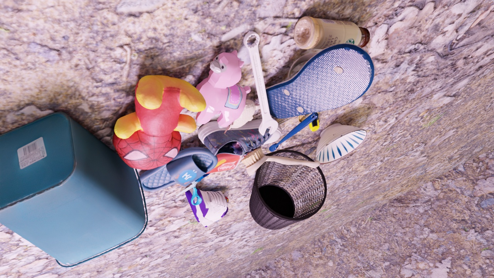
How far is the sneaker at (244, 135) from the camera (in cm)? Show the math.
Edges: (198, 138), (281, 134)
Real size across the line of sight ~ 20.1 cm
Size in pixels = sqrt((281 - 198)**2 + (138 - 134)**2) = 83 px
Focal length ~ 350 px
Distance = focal length * real size / size in pixels = 350 * 20.1 / 83 = 84.8 cm
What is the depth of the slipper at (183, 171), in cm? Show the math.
Edges: (145, 190), (211, 152)
Real size across the line of sight ~ 18.3 cm
Size in pixels = sqrt((211 - 145)**2 + (190 - 152)**2) = 76 px
Distance = focal length * real size / size in pixels = 350 * 18.3 / 76 = 84.3 cm
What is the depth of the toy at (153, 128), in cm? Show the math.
Edges: (181, 79), (133, 168)
Real size across the line of sight ~ 18.5 cm
Size in pixels = sqrt((181 - 133)**2 + (168 - 79)**2) = 101 px
Distance = focal length * real size / size in pixels = 350 * 18.5 / 101 = 64.1 cm
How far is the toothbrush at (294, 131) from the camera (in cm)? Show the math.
Edges: (270, 151), (318, 114)
Real size across the line of sight ~ 15.0 cm
Size in pixels = sqrt((318 - 270)**2 + (151 - 114)**2) = 61 px
Distance = focal length * real size / size in pixels = 350 * 15.0 / 61 = 86.1 cm
